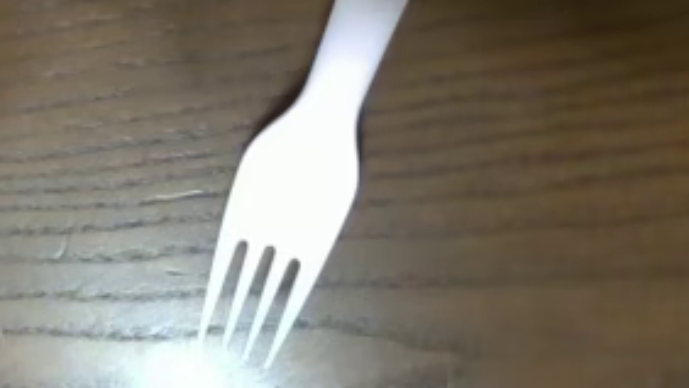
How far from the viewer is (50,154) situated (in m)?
0.171

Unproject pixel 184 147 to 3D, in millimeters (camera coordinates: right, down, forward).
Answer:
(-35, -10, 171)

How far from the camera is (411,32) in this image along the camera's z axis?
0.550ft

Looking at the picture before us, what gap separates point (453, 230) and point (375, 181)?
0.067ft

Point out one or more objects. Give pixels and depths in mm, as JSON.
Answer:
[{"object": "white plastic fork", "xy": [326, 125], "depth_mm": 166}]

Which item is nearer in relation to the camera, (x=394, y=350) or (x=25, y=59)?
(x=25, y=59)

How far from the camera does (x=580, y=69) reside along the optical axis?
0.171 meters

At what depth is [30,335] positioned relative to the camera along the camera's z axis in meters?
0.181

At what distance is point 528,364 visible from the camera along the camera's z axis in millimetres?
188

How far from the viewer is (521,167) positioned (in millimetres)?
176

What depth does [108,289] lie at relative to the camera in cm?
17.9

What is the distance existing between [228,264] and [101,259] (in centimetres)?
2.9

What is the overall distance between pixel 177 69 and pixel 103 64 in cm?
1.6

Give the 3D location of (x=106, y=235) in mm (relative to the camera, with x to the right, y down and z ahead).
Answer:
(-54, 9, 176)

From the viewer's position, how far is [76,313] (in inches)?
7.11

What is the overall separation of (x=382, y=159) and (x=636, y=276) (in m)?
0.062
